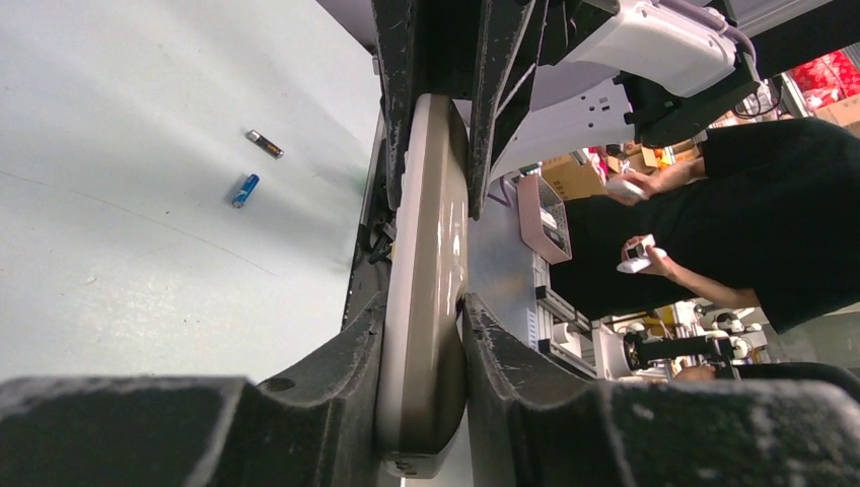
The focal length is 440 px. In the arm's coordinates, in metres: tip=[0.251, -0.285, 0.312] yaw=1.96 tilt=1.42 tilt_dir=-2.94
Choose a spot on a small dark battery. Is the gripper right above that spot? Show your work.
Small dark battery: at (252, 136)
Going straight down, the gripper lands at: (120, 388)
Error right in the image ≈ 0.051 m
Error up in the image ≈ 0.273 m
Image right, in the arm's axes = (cos(yaw), sin(yaw)) = (cos(1.96), sin(1.96)) = (-0.379, 0.925)
Image up, in the arm's axes = (-sin(yaw), cos(yaw)) = (-0.925, -0.379)
Move = error right · image right + error up · image up = 0.051 · (-0.379, 0.925) + 0.273 · (-0.925, -0.379) = (-0.272, -0.056) m
Target = tip + move = (0.251, -0.285) + (-0.272, -0.056) = (-0.021, -0.341) m
Length of the move = √((-0.272)² + (-0.056)²) = 0.278 m
Lined up (within 0.02 m)? 0.278 ≥ 0.02, so no
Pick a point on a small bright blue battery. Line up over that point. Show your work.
Small bright blue battery: at (240, 198)
Going straight down, the gripper lands at: (120, 388)
Error right in the image ≈ 0.054 m
Error up in the image ≈ 0.193 m
Image right, in the arm's axes = (cos(yaw), sin(yaw)) = (cos(1.96), sin(1.96)) = (-0.379, 0.925)
Image up, in the arm's axes = (-sin(yaw), cos(yaw)) = (-0.925, -0.379)
Move = error right · image right + error up · image up = 0.054 · (-0.379, 0.925) + 0.193 · (-0.925, -0.379) = (-0.199, -0.023) m
Target = tip + move = (0.251, -0.285) + (-0.199, -0.023) = (0.052, -0.308) m
Length of the move = √((-0.199)² + (-0.023)²) = 0.200 m
Lined up already (within 0.02 m)? 0.200 ≥ 0.02, so no
